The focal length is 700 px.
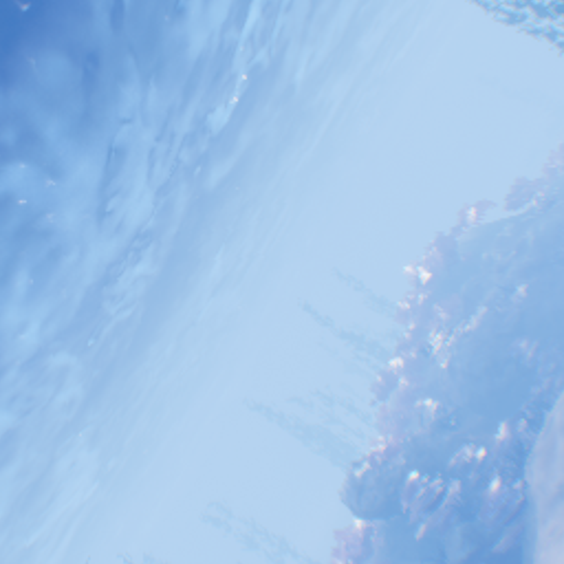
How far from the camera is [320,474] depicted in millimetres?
79884

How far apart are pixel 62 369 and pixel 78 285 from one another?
445 centimetres

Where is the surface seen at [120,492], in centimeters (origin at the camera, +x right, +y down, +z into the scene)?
(-1192, 1492, 5105)

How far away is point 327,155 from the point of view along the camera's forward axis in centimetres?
5250

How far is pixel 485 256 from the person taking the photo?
27.2 meters

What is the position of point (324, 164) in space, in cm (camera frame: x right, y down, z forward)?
(277, -898, 5394)

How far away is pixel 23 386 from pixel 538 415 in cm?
1392

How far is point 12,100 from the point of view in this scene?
40.0ft

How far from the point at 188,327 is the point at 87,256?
2051 cm

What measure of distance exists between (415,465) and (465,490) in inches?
52.3

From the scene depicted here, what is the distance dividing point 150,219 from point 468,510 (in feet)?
41.5

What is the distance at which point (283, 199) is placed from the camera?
1799 inches

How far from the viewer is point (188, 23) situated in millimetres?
17602

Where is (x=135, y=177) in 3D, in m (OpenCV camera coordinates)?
(-4.36, -3.10, 20.16)

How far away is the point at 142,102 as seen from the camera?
1766cm

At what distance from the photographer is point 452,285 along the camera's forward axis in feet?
90.3

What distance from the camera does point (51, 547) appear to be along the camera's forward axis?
3933 centimetres

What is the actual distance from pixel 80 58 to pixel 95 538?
4664 centimetres
